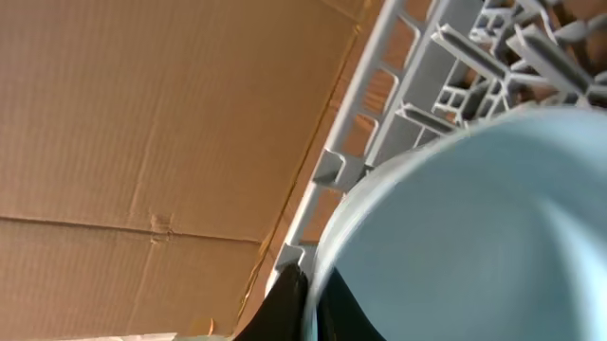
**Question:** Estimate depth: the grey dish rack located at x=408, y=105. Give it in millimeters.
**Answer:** approx. 208 millimeters

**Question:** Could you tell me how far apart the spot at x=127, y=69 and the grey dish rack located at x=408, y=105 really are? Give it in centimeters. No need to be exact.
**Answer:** approx. 31 centimeters

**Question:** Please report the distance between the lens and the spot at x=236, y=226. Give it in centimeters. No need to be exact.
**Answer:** approx. 49 centimeters

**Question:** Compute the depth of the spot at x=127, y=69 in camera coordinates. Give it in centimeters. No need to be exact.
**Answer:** approx. 35 centimeters

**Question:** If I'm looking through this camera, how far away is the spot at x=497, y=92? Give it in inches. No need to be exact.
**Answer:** approx. 9 inches

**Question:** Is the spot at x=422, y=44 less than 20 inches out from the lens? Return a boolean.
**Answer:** true

